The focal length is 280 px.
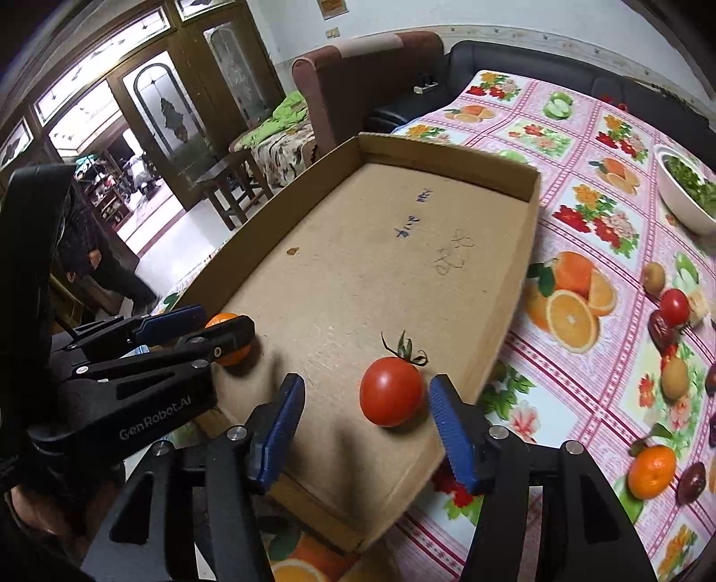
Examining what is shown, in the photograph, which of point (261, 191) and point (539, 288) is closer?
point (539, 288)

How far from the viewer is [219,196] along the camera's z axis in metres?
1.789

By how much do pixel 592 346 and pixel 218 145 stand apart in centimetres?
324.6

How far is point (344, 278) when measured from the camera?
20.0 cm

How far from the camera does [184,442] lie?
152 millimetres

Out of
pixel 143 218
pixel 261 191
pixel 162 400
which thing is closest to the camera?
pixel 162 400

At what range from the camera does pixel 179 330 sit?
154mm

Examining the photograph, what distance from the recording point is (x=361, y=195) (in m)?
0.255

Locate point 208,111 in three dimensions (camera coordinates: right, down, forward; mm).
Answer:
(-1587, -1991, 1917)

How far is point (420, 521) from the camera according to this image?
0.361 ft

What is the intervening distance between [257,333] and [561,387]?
0.208 metres

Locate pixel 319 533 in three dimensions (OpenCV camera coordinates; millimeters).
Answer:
(-19, 95, 86)

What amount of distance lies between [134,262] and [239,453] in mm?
3138

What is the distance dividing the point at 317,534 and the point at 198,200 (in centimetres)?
320.3

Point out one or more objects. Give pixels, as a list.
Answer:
- tangerine (236,357)
- worktop (581,148)
- small red tomato (674,307)

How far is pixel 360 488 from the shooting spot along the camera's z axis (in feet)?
0.408

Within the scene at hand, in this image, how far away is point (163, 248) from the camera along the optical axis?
82.36 inches

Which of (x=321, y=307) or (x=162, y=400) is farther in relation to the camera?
(x=321, y=307)
